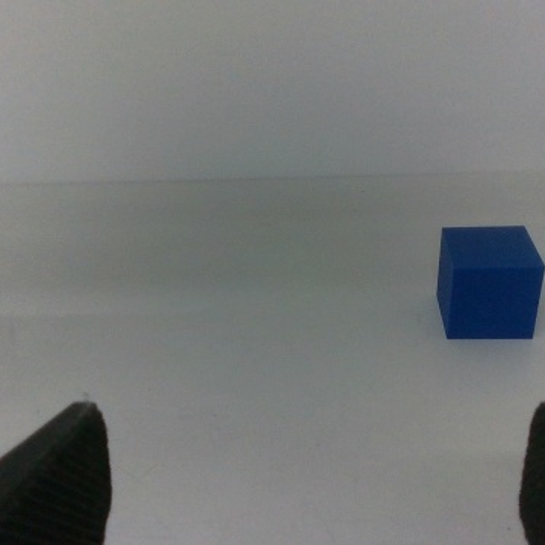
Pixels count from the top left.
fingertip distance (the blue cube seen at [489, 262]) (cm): 29.6
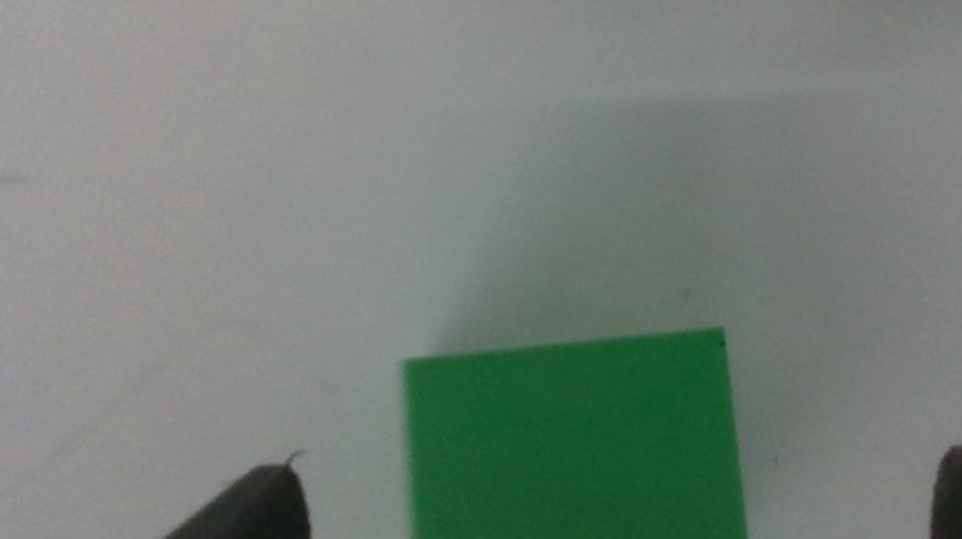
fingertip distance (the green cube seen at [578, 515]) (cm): 2.7
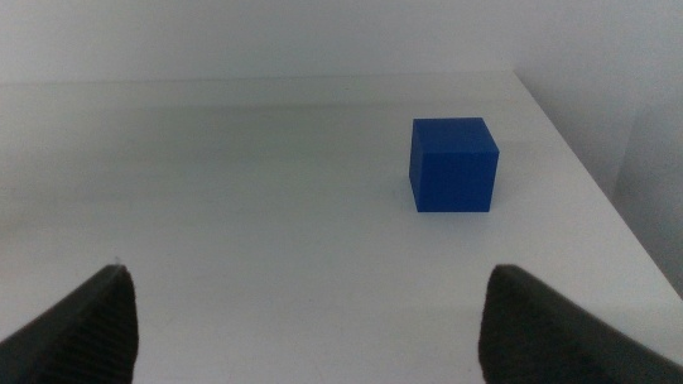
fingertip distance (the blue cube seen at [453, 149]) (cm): 29.6
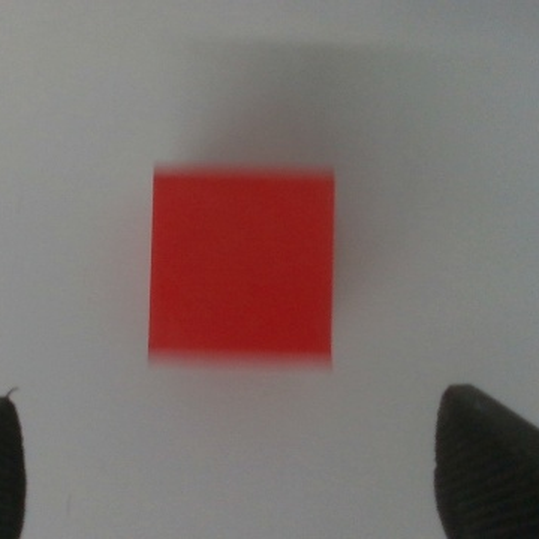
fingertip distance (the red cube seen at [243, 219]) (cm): 7.9
